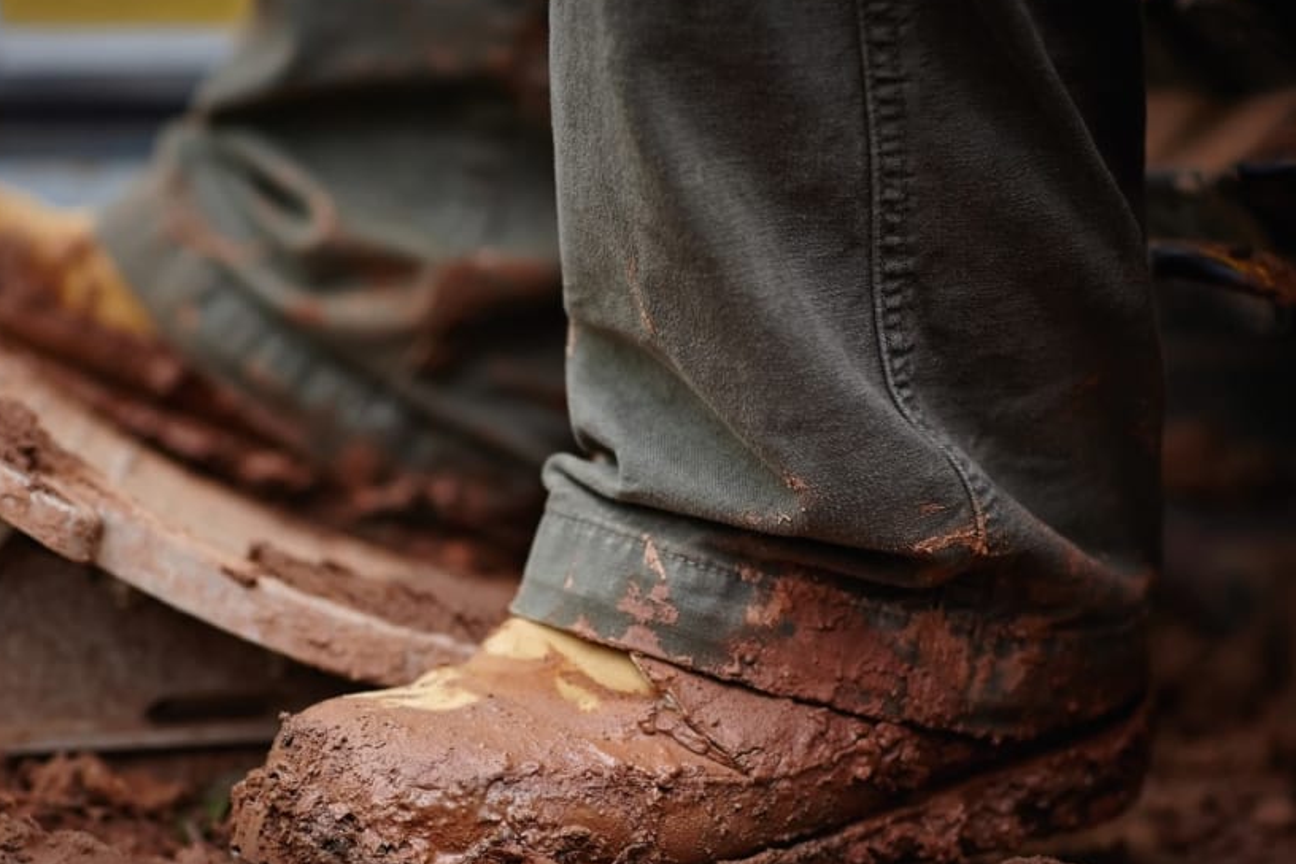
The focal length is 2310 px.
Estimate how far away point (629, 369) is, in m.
0.793
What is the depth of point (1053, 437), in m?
0.785
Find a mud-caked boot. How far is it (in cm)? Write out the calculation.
Location: (636, 791)
Endpoints: (234, 798), (1136, 783)
Apparent size = √((1136 - 234)² + (798 - 783)²) = 902 px
Real size ≈ 29.6 cm
Distance from the camera = focal length × real size / apparent size = 2310 × 29.6 / 902 = 75.8 cm
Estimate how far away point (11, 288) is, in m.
1.046
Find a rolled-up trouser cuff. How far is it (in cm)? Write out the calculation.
Location: (823, 629)
Endpoints: (532, 564), (1134, 698)
Apparent size = √((1134 - 532)² + (698 - 564)²) = 617 px
Real size ≈ 20.8 cm
Distance from the camera = focal length × real size / apparent size = 2310 × 20.8 / 617 = 77.9 cm
